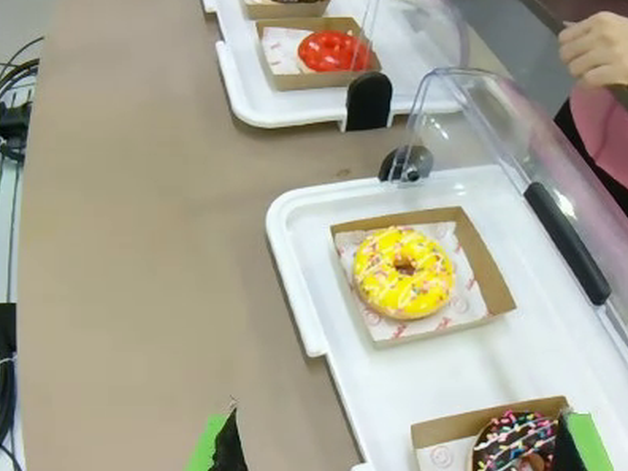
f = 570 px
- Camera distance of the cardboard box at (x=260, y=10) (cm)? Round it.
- The camera is 76 centimetres from the cardboard box at (x=260, y=10).
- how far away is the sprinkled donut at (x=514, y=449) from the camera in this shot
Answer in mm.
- Close to 419 millimetres.
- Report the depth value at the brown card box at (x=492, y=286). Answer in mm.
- 533 millimetres, roughly.
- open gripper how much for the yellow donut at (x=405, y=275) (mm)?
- Looks like 91 millimetres.
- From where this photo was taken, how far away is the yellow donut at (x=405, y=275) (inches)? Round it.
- 20 inches.
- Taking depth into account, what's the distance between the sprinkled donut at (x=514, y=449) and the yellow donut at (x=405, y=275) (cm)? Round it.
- Just about 18 centimetres.
